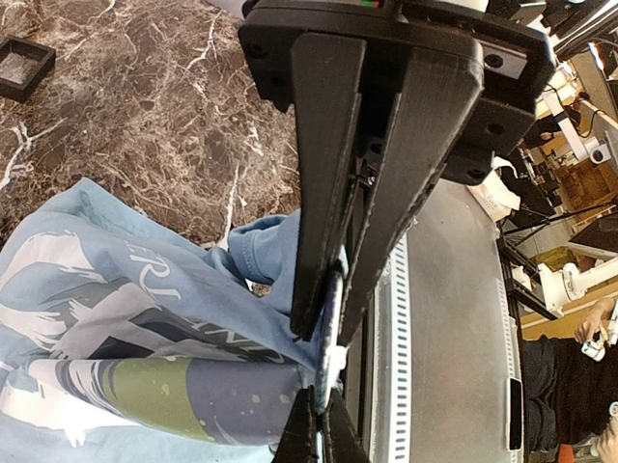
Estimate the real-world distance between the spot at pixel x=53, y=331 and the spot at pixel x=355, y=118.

0.179m

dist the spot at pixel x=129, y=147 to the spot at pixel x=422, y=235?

0.440m

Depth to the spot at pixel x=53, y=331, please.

0.138m

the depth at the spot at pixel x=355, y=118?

0.078m

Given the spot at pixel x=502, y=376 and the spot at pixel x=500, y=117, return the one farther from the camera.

the spot at pixel x=502, y=376

